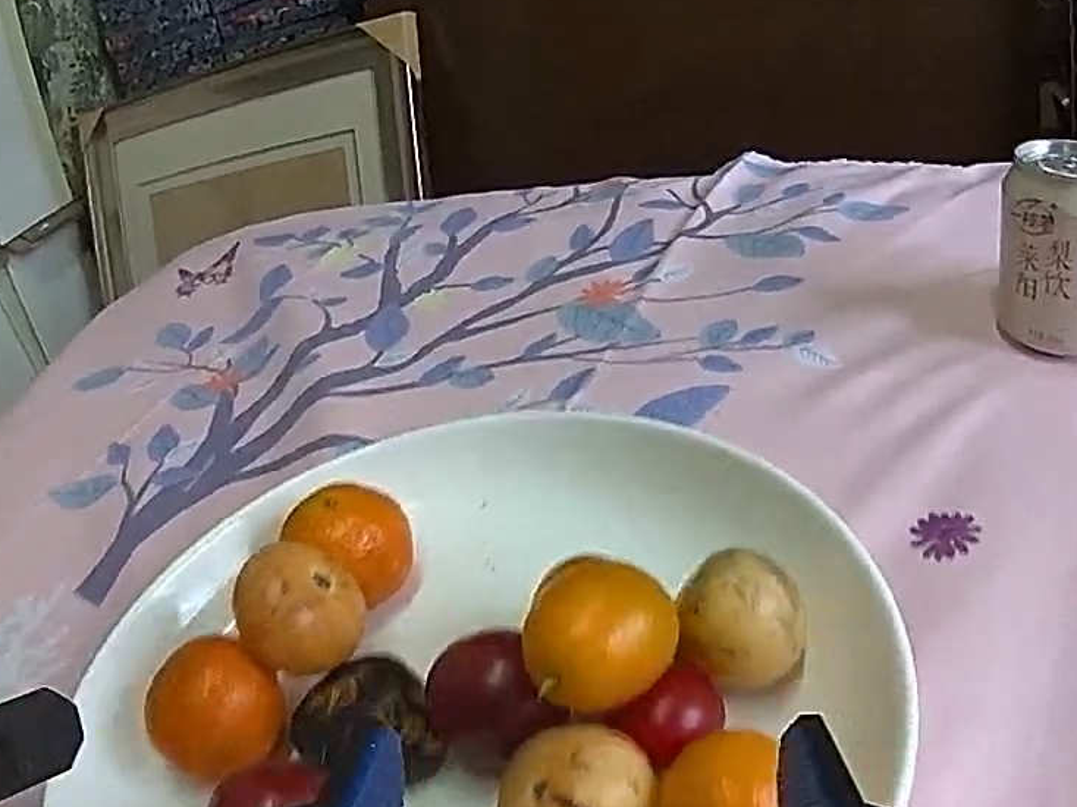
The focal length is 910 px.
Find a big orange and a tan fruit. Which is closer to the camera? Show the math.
Big orange: pixel (600, 636), depth ≈ 21.7 cm
Tan fruit: pixel (300, 606), depth ≈ 25.3 cm
Compare the depths: 21.7 < 25.3
Closer: big orange
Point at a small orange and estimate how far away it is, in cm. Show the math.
Position in the image: (351, 540)
Edges: (307, 497), (411, 576)
Size in the image = √((411 − 307)² + (576 − 497)²) = 131 px
True size ≈ 4.5 cm
Distance from the camera = focal length × true size / size in the image = 910 × 4.5 / 131 = 31.3 cm
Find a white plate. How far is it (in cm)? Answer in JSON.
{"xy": [825, 537], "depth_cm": 26.4}
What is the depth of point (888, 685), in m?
0.220
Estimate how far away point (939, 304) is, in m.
0.425
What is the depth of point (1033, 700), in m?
0.242
